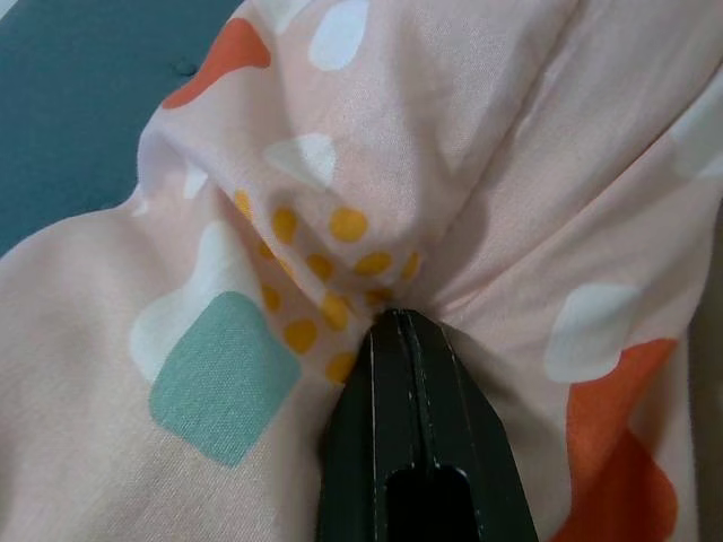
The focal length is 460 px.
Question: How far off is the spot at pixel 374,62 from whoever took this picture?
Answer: 3.6 inches

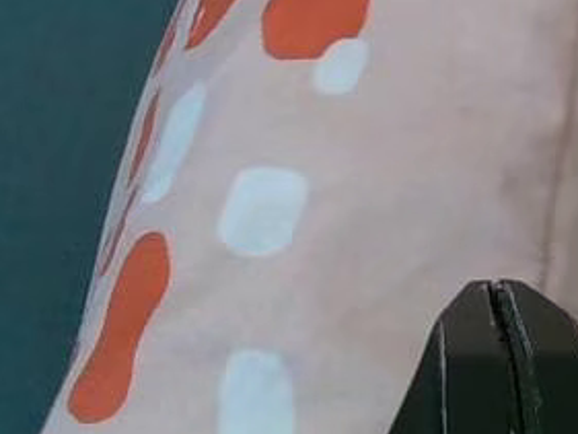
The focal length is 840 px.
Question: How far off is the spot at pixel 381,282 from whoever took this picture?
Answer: 5.2 inches

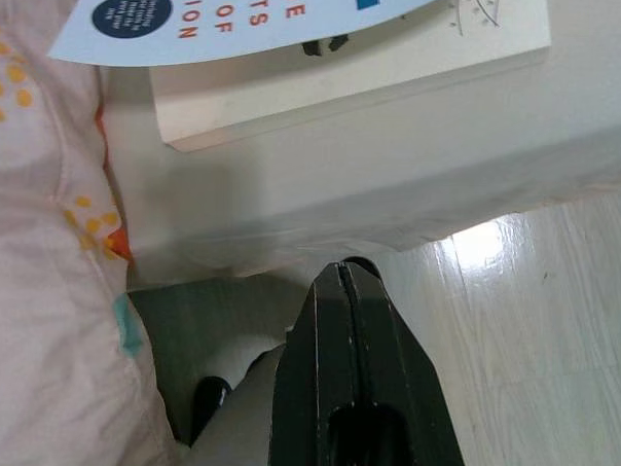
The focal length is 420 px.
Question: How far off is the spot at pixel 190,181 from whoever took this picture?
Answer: 9.4 inches

